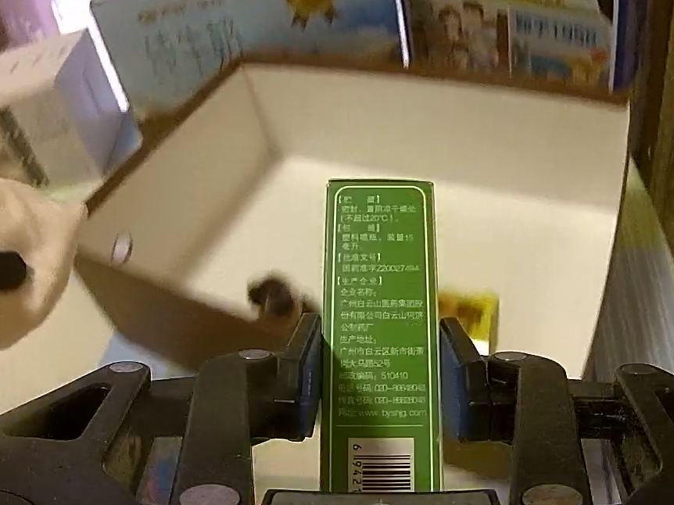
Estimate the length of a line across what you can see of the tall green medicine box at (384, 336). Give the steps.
Physical span ≈ 2.6 cm
Endpoints: (323, 336), (439, 336)
Apparent span = 439 - 323 = 116 px
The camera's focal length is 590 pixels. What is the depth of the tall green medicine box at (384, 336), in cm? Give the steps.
Depth = focal length * physical span / apparent span = 590 * 2.6 / 116 = 13.2 cm
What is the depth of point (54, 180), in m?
0.591
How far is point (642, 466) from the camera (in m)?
0.067
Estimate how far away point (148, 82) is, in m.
0.522
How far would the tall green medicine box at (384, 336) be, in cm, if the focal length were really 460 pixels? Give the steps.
Depth = focal length * physical span / apparent span = 460 * 2.6 / 116 = 10.3 cm
